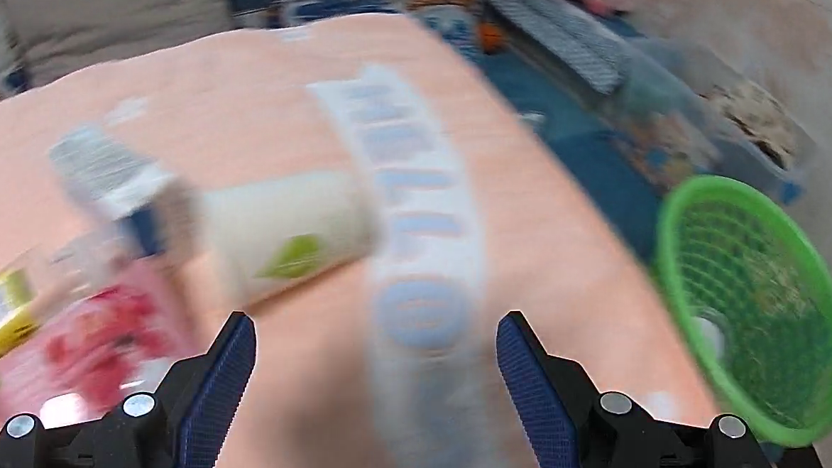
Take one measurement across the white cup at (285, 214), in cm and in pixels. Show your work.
Real size ≈ 5.5 cm
Endpoints: (272, 179), (308, 278)
Apparent size = √((308 − 272)² + (278 − 179)²) = 105 px
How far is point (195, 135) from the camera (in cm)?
34.5
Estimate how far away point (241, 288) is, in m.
0.20
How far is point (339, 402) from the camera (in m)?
0.20
